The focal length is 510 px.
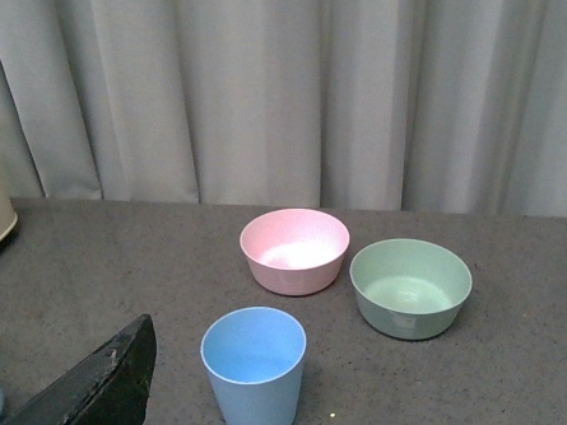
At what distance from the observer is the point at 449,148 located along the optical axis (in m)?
0.656

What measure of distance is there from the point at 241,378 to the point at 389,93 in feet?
1.203

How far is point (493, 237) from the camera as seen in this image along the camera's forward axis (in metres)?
0.631

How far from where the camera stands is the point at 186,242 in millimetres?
637

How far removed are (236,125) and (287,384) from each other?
38.1cm

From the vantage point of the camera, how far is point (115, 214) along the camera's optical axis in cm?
70.1

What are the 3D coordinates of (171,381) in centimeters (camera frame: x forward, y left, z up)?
(44.9, 9.8, -14.8)

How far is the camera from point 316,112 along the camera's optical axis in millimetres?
626

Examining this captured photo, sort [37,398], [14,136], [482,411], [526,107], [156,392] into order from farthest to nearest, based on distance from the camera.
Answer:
[14,136]
[526,107]
[156,392]
[482,411]
[37,398]

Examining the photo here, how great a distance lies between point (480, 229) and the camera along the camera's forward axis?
647mm

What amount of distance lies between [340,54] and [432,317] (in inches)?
12.88

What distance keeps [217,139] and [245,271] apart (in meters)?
0.191

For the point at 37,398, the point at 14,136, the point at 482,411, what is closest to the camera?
the point at 37,398

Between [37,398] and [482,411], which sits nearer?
[37,398]

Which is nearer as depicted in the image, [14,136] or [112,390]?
[112,390]

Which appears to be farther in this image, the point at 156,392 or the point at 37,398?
the point at 156,392

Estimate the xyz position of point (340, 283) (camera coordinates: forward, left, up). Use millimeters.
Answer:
(557, -63, -78)

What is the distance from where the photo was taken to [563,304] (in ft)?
1.685

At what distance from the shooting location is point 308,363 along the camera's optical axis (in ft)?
1.505

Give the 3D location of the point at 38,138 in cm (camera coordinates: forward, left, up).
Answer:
(68.2, 32.1, 9.8)

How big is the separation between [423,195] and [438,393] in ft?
1.095

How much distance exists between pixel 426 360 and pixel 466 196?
0.293 metres

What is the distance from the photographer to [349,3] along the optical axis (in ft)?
1.853
